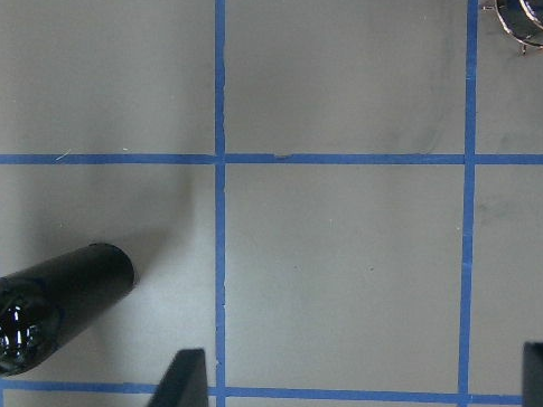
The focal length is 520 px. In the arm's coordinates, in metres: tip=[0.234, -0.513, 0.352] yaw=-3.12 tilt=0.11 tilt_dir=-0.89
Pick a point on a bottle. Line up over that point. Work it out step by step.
Bottle: at (18, 319)
Where the gripper would land: (360, 221)
Offset right in the picture ~ -0.245 m
Offset up in the picture ~ -0.049 m
Picture right, in the arm's axes = (cos(yaw), sin(yaw)) = (cos(-3.12), sin(-3.12)) = (-1.000, -0.022)
Picture up, in the arm's axes = (-sin(yaw), cos(yaw)) = (0.022, -1.000)
Move = offset right * picture right + offset up * picture up = -0.245 * (-1.000, -0.022) + (-0.049) * (0.022, -1.000) = (0.244, 0.054) m
New position = tip + move = (0.234, -0.513) + (0.244, 0.054) = (0.478, -0.459) m
Length of the move = sqrt(0.244**2 + 0.054**2) = 0.250 m
Lined up to begin with (within 0.02 m)? 0.250 >= 0.02, so no
